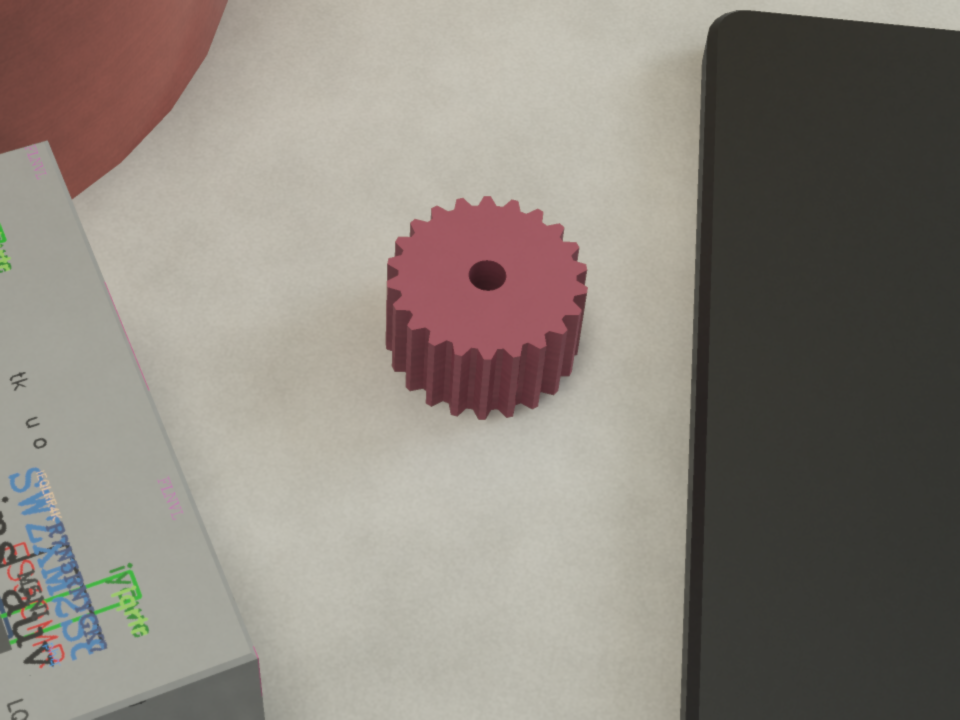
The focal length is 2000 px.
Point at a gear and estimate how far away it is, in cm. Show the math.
Position in the image: (484, 307)
Endpoints: (487, 196), (487, 417)
Apparent span = 417 − 196 = 221 px
Actual span ≈ 4.2 cm
Distance = focal length × actual span / apparent span = 2000 × 4.2 / 221 = 38.0 cm
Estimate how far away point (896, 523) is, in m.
0.36
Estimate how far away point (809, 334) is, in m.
0.38
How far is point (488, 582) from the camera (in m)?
0.36
